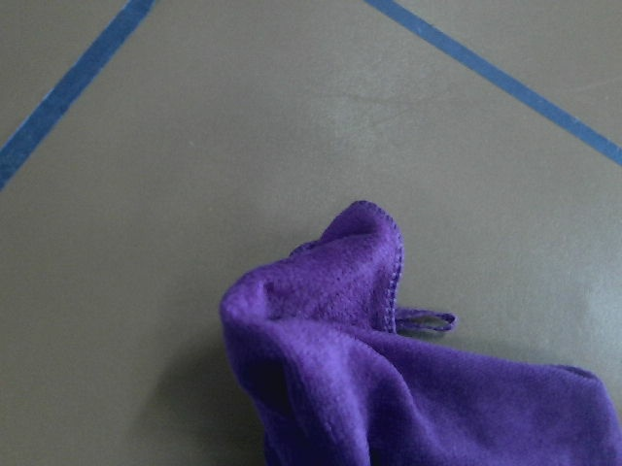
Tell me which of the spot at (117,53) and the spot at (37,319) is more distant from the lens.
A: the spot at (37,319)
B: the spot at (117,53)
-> B
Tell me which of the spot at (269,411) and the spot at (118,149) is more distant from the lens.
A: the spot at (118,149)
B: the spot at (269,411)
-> A
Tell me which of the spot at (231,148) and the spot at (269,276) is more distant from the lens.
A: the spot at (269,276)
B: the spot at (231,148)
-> B
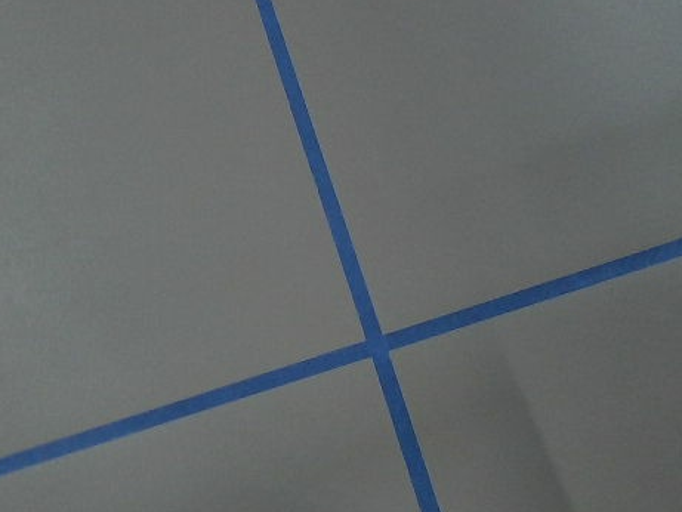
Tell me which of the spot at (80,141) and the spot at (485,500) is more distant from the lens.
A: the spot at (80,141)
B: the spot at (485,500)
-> A
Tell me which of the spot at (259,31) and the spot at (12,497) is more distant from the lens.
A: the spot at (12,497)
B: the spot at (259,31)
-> B
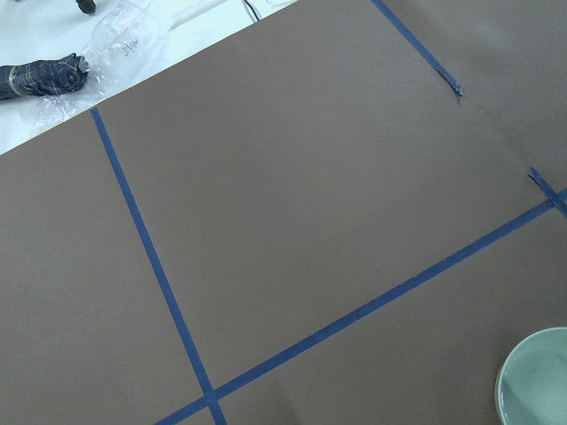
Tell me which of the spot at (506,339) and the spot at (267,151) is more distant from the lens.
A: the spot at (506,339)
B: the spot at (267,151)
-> B
